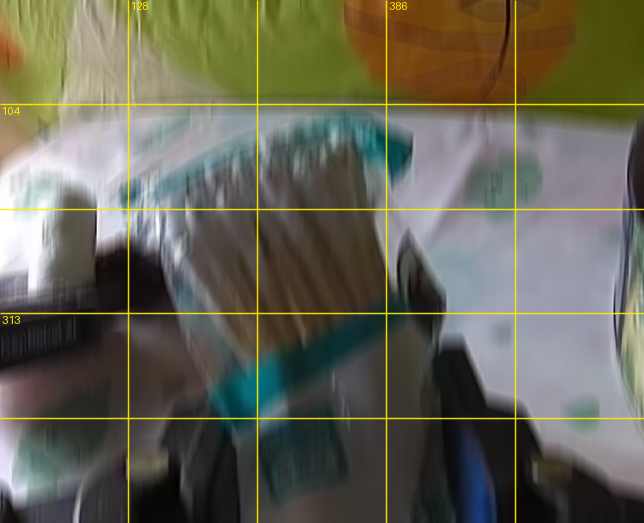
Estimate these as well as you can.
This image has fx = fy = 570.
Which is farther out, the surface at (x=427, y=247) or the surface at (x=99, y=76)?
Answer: surface at (x=99, y=76)
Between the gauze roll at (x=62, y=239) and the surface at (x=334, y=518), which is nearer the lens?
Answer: surface at (x=334, y=518)
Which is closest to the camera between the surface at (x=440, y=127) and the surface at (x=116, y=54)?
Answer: surface at (x=440, y=127)
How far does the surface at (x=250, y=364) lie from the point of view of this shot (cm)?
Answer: 9.8
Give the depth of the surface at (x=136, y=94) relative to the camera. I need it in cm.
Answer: 51.8
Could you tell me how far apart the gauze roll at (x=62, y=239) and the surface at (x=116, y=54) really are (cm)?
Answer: 29.3
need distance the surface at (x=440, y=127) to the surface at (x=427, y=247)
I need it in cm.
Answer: 12.4
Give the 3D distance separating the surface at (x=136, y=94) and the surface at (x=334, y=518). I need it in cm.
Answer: 50.7
